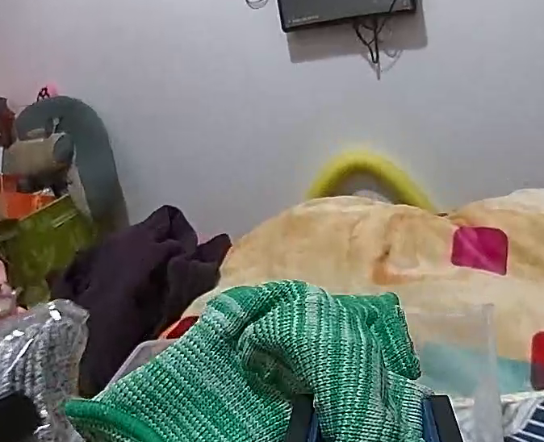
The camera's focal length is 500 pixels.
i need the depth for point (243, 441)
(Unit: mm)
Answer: 114 millimeters
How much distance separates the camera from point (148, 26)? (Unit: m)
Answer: 1.634 meters
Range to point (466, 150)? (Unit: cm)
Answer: 143.1 centimeters
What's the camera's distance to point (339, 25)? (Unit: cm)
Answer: 143.0 centimeters
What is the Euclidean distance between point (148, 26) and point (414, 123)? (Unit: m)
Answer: 0.969 meters
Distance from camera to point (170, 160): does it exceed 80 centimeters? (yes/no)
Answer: yes
